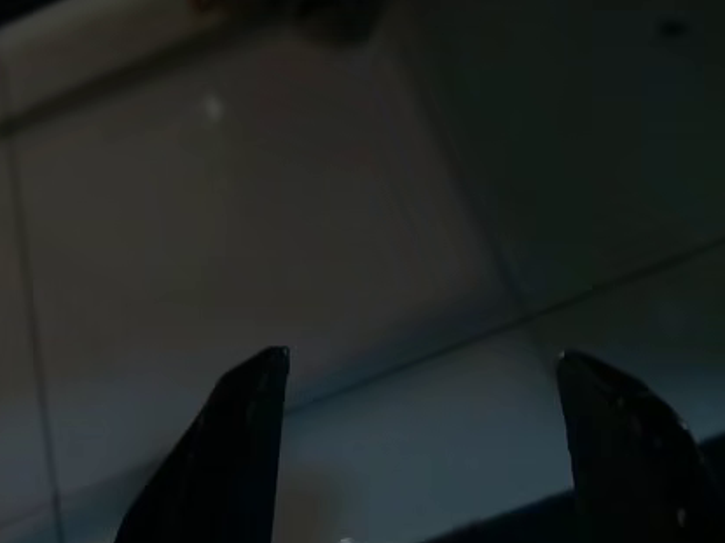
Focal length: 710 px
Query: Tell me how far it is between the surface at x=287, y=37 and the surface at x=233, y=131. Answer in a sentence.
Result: Measured in 3D, the distance from the surface at x=287, y=37 to the surface at x=233, y=131 is 14.5 cm.
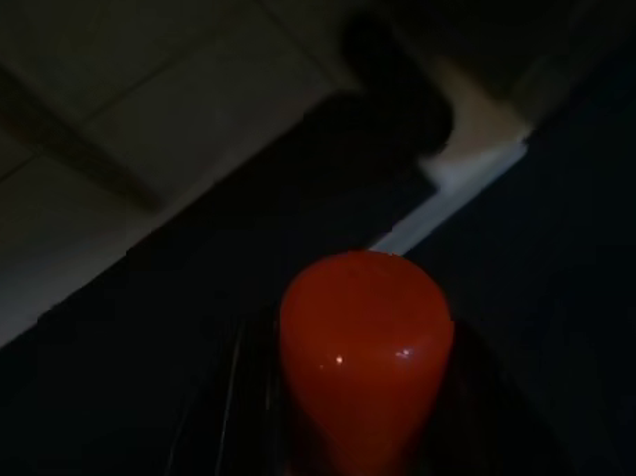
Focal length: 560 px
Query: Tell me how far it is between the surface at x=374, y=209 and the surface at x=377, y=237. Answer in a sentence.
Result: Measured in 3D, the distance from the surface at x=374, y=209 to the surface at x=377, y=237 is 3.0 cm.
